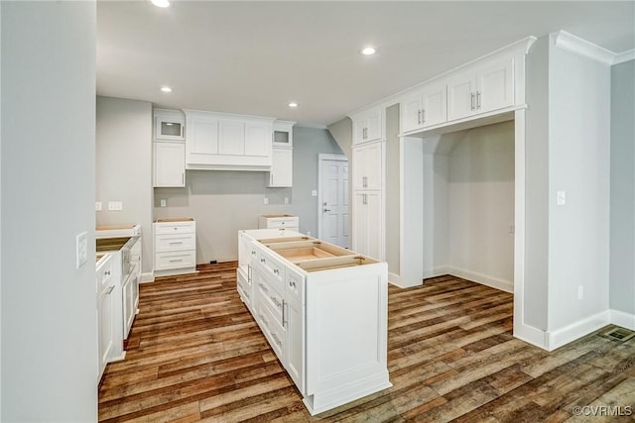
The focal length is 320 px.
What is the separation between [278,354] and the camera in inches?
94.7

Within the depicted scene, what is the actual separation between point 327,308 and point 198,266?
166 inches

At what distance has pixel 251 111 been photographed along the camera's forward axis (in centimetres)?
508

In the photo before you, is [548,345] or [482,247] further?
[482,247]

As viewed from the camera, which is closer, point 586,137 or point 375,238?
point 586,137

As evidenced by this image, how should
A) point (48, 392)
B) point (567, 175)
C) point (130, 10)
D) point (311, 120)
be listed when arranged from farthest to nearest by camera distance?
1. point (311, 120)
2. point (567, 175)
3. point (130, 10)
4. point (48, 392)

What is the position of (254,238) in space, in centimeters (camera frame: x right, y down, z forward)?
(-64, 27, 324)

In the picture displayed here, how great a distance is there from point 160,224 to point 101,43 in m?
2.69

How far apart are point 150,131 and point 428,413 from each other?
468cm

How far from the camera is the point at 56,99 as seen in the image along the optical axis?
0.93 metres

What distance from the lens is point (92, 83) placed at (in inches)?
51.1

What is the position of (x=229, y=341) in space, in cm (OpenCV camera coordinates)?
(-77, 114, 279)

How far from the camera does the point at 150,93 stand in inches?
163

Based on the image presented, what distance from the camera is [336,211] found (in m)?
6.88

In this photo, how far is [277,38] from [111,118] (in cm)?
299

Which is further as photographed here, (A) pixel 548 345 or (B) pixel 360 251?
(B) pixel 360 251

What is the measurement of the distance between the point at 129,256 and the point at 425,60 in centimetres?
337

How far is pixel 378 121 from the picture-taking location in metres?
4.59

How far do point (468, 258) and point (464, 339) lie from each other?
2.11 m

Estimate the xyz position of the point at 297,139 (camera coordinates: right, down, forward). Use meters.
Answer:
(-0.41, -1.46, 6.37)

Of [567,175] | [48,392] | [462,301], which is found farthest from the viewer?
[462,301]

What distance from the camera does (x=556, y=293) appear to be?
269 cm

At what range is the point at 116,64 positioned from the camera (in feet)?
10.6
